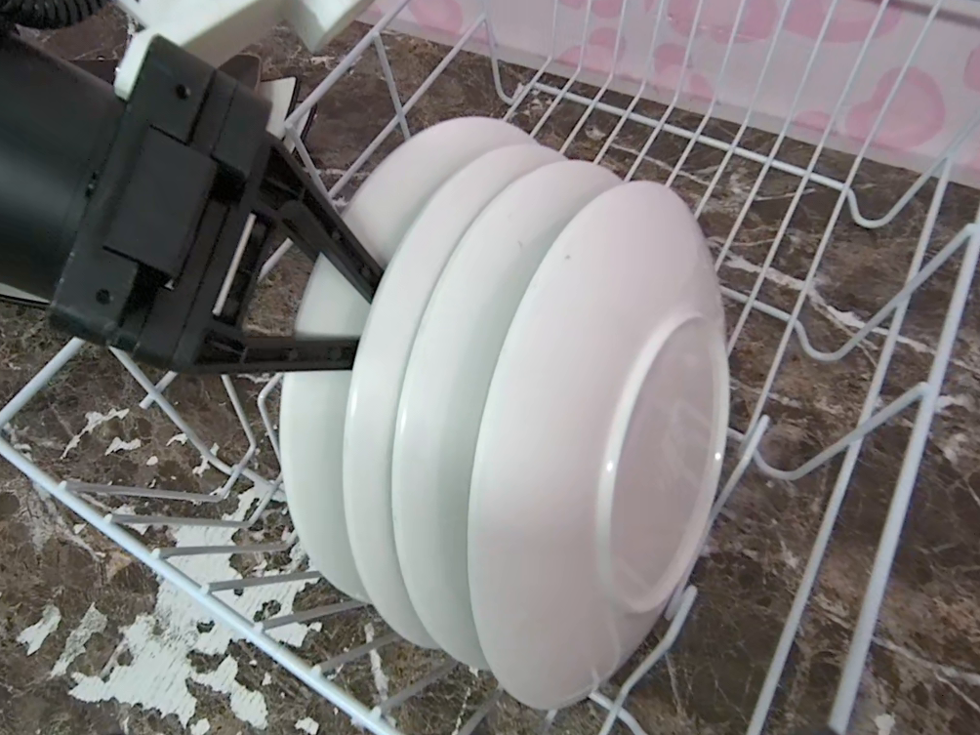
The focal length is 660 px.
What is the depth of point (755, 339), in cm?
40.0
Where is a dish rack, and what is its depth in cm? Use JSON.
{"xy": [796, 84], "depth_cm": 48.0}
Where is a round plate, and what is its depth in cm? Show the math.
Pixel: (607, 393)
Endpoints: (548, 708), (653, 183)
Apparent span = √((653 - 548)² + (708 - 183)²) = 535 px
Real span ≈ 18.2 cm
Depth = focal length × real span / apparent span = 660 × 18.2 / 535 = 22.5 cm
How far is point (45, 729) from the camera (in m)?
0.327
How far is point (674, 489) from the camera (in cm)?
25.5
